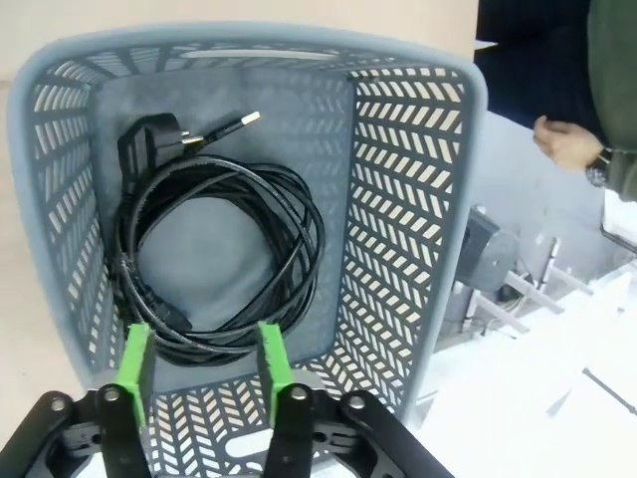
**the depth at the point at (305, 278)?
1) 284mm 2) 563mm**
1

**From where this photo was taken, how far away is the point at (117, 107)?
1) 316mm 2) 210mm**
2

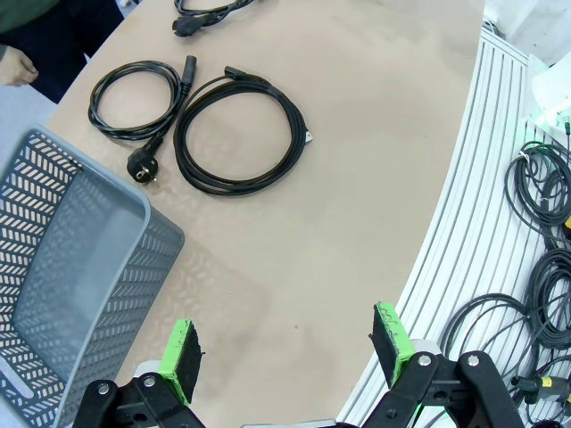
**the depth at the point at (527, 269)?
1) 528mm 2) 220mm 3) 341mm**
1

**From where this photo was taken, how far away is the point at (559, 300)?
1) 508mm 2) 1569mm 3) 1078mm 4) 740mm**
1

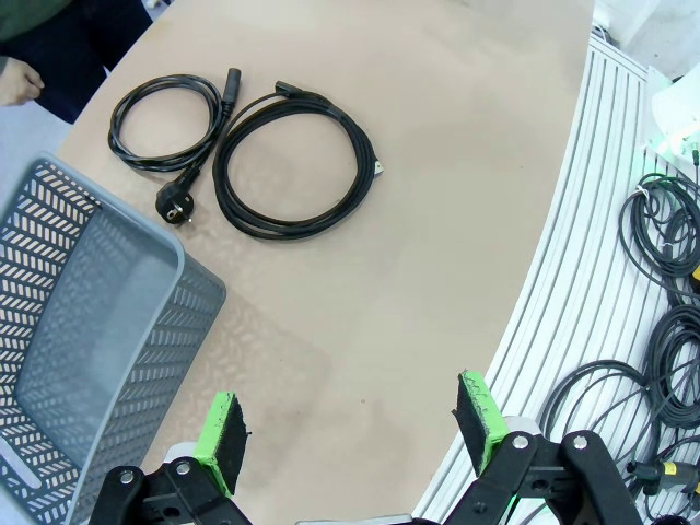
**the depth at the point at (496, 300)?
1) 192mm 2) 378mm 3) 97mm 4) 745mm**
2

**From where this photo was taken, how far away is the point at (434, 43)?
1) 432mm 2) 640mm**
1

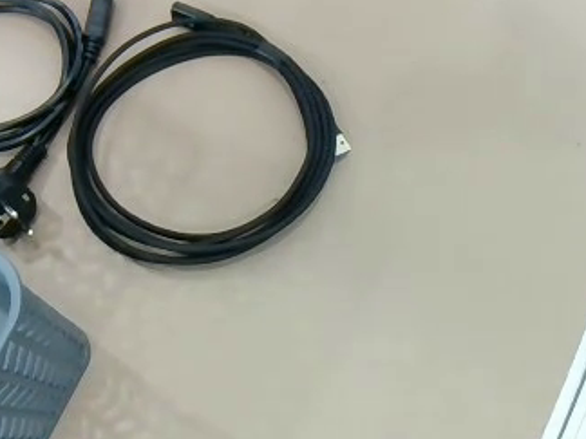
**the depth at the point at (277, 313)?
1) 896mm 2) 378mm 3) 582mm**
2

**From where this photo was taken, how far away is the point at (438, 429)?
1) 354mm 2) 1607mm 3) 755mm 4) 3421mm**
1

